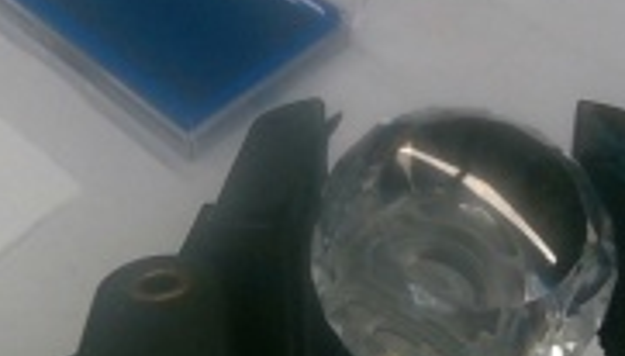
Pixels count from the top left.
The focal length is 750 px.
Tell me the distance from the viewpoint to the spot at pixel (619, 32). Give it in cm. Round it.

33 cm

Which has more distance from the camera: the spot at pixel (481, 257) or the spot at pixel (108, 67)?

The spot at pixel (108, 67)

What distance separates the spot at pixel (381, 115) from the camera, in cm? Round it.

29 cm

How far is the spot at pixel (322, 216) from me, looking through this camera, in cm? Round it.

9 cm

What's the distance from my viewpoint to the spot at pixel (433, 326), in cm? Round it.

8 cm

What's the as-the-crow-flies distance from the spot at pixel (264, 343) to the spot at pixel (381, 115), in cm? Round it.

22 cm

